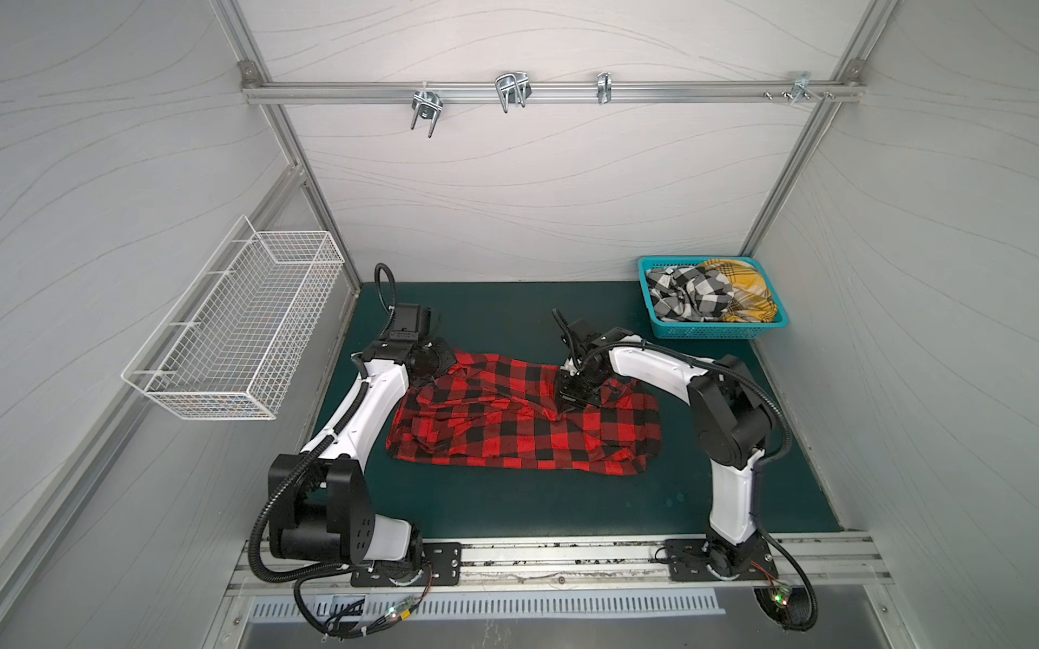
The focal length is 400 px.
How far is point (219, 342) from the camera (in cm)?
68.0
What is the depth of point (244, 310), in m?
0.740
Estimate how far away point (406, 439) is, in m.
0.909
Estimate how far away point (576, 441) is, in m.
0.900
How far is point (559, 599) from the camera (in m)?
0.718
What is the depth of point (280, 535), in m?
0.429
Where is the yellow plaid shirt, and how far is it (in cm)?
(751, 300), 105.3 cm
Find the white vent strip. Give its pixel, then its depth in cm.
(346, 611), 71.9 cm
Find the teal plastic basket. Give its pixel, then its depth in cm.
(709, 298), 106.1 cm
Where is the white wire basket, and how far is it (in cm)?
(233, 345), 69.7 cm
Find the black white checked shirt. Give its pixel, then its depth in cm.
(679, 293), 111.6 cm
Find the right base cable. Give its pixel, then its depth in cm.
(786, 626), 68.6 cm
